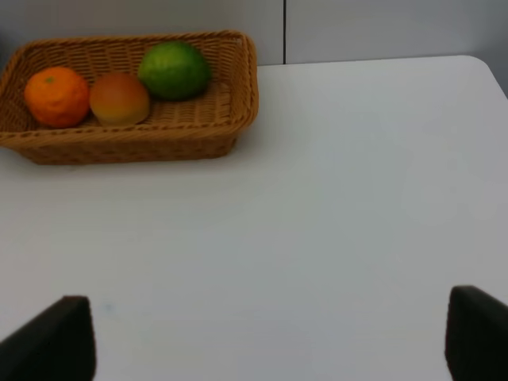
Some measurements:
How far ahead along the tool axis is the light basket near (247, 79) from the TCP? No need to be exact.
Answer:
45 centimetres more.
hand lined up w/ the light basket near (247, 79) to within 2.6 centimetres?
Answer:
yes
